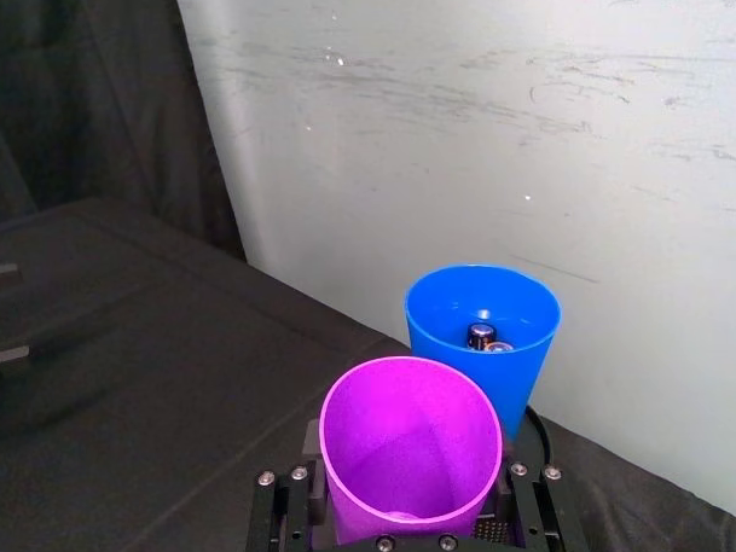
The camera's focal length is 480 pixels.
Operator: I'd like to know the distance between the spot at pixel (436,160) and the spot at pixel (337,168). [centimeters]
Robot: around 20.7 centimeters
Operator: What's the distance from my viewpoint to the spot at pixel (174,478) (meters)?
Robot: around 0.331 meters
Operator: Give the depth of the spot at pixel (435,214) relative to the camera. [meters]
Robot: around 0.732 meters
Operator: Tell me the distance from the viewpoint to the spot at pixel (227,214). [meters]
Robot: around 0.987 meters
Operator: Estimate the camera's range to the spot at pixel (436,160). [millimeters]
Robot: around 687 millimeters
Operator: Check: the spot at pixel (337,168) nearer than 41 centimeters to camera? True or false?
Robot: false
